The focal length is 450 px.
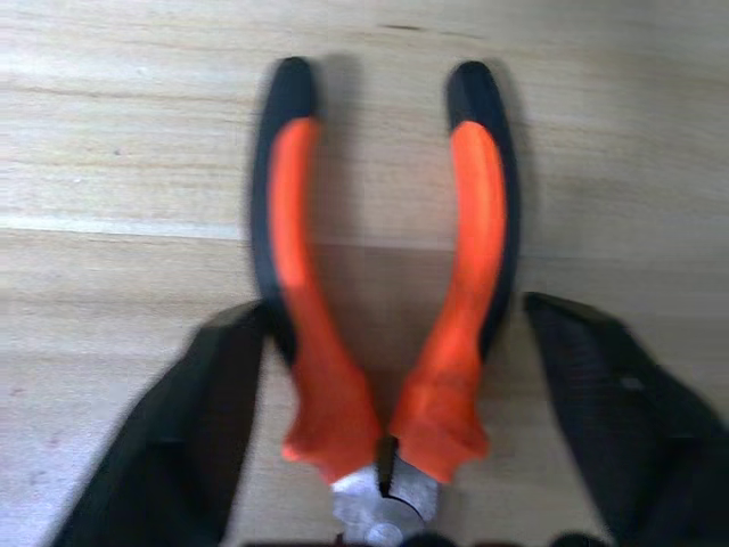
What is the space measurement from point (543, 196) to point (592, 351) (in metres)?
0.055

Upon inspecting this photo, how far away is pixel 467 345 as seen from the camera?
9.9 centimetres

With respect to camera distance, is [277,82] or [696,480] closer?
[696,480]

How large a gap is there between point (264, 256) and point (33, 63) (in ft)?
0.278

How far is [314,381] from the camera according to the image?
0.093m

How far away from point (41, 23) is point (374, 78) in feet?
0.294

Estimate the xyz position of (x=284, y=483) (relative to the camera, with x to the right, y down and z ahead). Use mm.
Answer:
(-18, 51, 108)

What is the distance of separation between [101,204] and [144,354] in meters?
0.040

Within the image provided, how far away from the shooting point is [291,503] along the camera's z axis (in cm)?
10.8

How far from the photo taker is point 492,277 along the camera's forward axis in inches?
3.95

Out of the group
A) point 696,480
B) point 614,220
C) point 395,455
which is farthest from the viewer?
point 614,220

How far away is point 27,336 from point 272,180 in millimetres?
73

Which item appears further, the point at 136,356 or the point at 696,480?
the point at 136,356

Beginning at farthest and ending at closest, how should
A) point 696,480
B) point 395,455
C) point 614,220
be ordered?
point 614,220 → point 395,455 → point 696,480

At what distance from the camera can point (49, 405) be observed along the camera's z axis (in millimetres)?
107

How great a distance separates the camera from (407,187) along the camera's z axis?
11.8 centimetres

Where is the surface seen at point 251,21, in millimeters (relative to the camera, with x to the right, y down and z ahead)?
(-29, -68, 120)

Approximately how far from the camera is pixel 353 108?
120 millimetres

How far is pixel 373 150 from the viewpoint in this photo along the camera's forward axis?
0.389ft

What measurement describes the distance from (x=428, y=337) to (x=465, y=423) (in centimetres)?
2.4

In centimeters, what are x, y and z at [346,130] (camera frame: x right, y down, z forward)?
(-0.3, -3.8, 11.9)

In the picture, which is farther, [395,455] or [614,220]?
[614,220]

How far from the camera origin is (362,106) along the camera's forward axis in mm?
120
